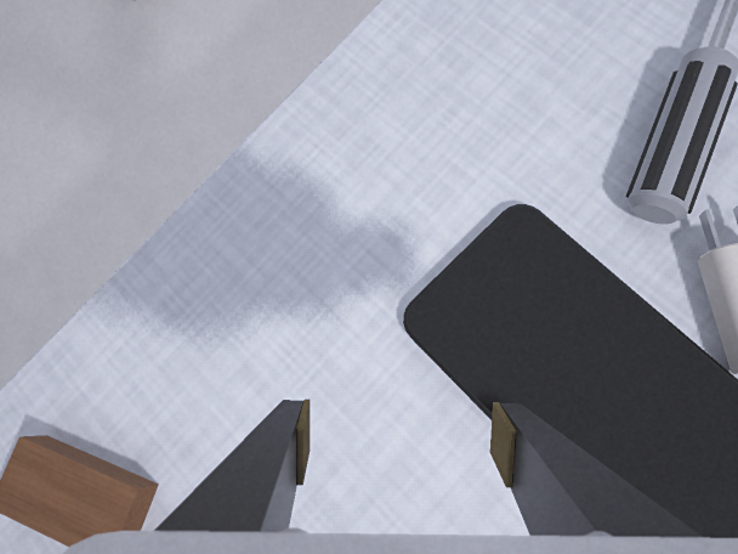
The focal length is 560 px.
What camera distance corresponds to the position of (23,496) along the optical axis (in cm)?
23.4

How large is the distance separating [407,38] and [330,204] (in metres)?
0.09

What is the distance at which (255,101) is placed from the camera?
1.39 meters

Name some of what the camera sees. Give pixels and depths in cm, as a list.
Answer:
- screwdriver (687,125): 21.6 cm
- charger (734,290): 20.2 cm
- phone (595,369): 21.5 cm
- block (69,492): 23.1 cm

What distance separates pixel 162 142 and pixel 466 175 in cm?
131.3

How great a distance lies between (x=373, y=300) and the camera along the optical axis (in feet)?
0.80

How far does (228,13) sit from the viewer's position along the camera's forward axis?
145.9 cm

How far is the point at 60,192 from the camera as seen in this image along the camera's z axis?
4.660ft

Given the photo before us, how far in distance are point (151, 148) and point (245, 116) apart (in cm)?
25.4

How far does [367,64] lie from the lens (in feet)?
0.89

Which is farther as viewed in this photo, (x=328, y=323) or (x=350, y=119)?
(x=350, y=119)

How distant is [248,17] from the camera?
144.6 cm

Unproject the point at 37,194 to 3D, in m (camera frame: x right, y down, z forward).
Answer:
(-0.842, -0.208, 1.430)

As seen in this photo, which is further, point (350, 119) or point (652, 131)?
point (350, 119)

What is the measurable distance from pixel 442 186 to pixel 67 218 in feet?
4.57

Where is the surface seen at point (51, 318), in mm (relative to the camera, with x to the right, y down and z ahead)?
(-755, 100, 1342)

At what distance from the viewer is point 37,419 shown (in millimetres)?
259

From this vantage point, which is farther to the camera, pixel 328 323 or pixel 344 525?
pixel 328 323
